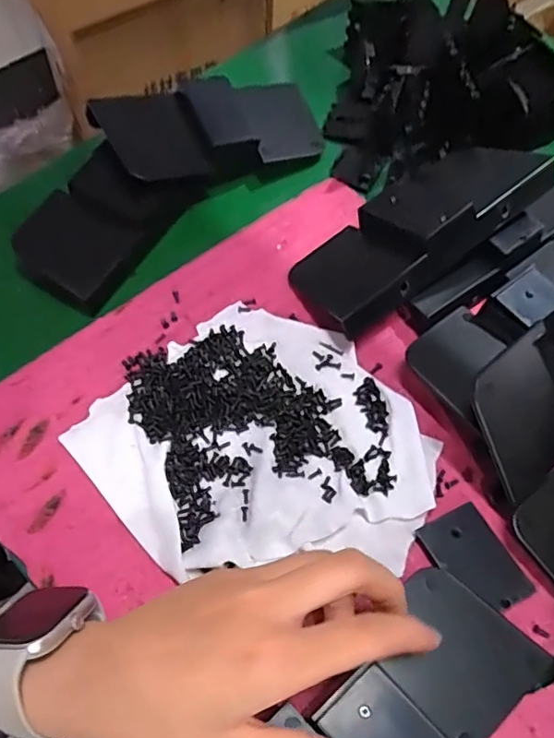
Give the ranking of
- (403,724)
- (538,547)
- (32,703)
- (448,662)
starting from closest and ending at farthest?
(32,703)
(403,724)
(448,662)
(538,547)

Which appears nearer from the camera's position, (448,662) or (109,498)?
(448,662)

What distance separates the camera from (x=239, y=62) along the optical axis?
21.02 inches

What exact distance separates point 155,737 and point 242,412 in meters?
0.18

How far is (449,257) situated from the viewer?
1.229 feet

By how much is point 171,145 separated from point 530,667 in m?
0.41

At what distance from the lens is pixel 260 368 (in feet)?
1.13

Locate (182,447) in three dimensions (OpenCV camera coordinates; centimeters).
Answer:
(-5.5, 4.8, 31.2)

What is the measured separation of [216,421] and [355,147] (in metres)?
0.26

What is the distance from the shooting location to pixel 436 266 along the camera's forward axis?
14.70 inches

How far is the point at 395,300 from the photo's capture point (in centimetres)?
35.6

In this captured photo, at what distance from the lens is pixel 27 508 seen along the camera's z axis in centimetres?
29.1

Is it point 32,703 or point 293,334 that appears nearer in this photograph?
point 32,703

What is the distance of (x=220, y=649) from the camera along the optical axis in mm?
187

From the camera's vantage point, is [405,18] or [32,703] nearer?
[32,703]

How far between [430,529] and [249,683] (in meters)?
0.14

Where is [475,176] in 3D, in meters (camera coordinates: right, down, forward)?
(0.122, -0.113, 0.398)

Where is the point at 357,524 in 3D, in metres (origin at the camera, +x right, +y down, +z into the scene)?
(0.042, 0.085, 0.290)

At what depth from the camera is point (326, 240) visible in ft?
1.34

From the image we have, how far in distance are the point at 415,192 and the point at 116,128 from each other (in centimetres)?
21.3

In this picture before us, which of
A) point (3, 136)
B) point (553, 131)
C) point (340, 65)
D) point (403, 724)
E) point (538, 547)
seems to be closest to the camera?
point (403, 724)

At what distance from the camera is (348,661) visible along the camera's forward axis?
195 millimetres

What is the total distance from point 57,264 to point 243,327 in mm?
142
